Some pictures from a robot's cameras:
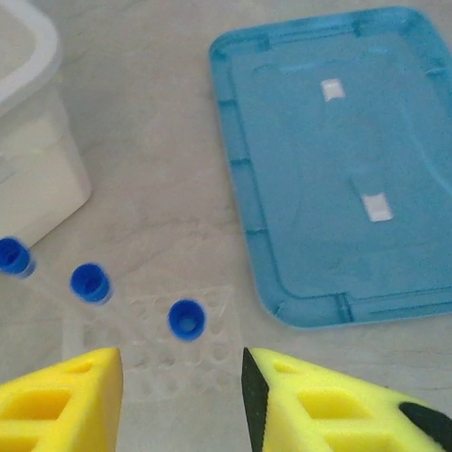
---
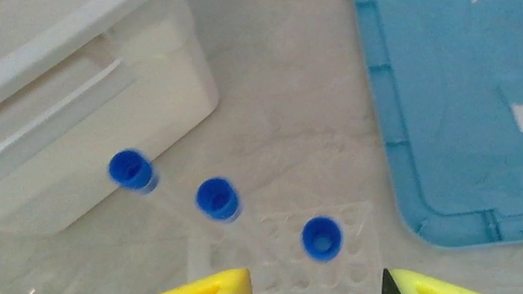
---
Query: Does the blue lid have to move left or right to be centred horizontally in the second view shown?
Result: right
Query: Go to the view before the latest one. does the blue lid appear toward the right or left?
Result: left
